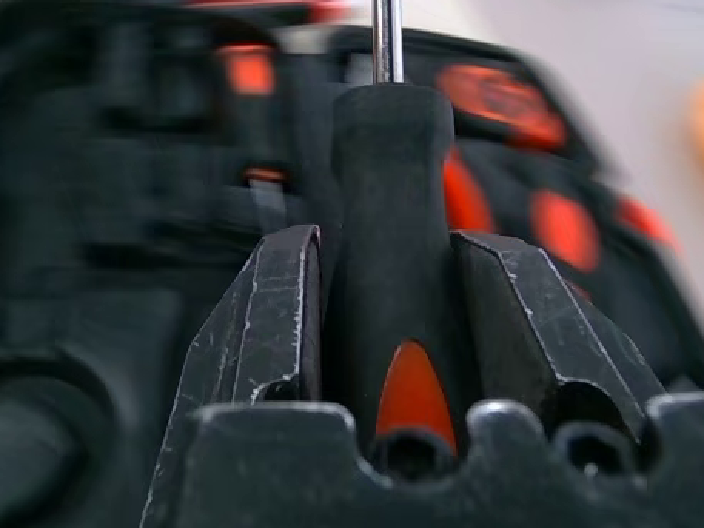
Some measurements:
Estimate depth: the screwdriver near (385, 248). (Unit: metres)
about 0.099 m

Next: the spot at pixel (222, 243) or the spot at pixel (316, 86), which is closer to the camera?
the spot at pixel (222, 243)

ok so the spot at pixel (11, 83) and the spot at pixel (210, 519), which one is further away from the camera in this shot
the spot at pixel (11, 83)

